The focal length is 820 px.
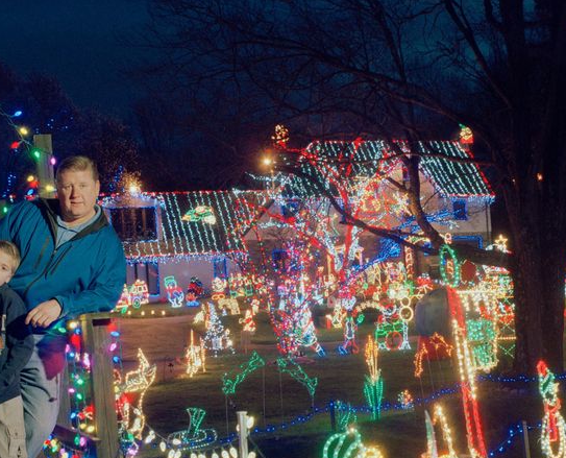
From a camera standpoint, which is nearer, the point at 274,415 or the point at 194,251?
the point at 274,415

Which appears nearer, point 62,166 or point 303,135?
point 62,166

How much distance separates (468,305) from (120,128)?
797 inches

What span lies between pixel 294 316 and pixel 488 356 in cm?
490

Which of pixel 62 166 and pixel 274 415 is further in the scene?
pixel 274 415

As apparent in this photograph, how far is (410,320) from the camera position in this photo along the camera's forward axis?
23.4 meters

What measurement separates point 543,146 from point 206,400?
7.23 metres

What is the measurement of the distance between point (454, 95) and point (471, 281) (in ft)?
34.5

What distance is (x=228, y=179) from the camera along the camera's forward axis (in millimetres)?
14039

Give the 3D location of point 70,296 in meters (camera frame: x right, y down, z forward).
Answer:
(-1.09, 0.35, 4.27)

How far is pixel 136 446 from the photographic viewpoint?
10.3 metres

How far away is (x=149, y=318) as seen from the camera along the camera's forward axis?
32388 millimetres

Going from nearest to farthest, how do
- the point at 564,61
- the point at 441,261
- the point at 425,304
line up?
the point at 441,261
the point at 564,61
the point at 425,304

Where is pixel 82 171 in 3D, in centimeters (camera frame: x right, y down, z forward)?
(-104, -30, 436)

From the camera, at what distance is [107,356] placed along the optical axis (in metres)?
4.54

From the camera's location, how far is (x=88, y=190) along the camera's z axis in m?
4.37

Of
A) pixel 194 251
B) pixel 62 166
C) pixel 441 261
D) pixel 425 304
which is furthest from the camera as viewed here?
pixel 194 251

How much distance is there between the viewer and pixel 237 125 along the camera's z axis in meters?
13.2

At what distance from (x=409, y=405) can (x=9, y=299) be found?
9.79 meters

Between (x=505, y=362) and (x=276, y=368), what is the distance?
4.85 metres

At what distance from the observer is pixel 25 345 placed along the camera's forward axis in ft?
14.0

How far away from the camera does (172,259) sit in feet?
127

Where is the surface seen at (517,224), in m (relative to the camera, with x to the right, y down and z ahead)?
(3.92, -0.07, 13.59)
